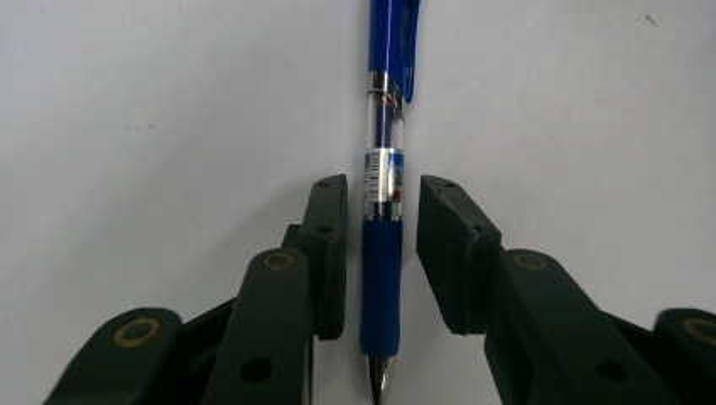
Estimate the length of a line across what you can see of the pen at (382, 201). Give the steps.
Actual size ≈ 1.0 cm
Endpoints: (363, 201), (401, 202)
Size in the image = √((401 − 363)² + (202 − 201)²) = 38 px
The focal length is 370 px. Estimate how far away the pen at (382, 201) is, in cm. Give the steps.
Distance = focal length × actual size ÷ size in the image = 370 × 1.0 ÷ 38 = 9.7 cm
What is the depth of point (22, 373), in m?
0.103
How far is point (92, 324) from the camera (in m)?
0.105
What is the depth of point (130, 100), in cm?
10.8
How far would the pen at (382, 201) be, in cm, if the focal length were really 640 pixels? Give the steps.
Distance = focal length × actual size ÷ size in the image = 640 × 1.0 ÷ 38 = 16.8 cm
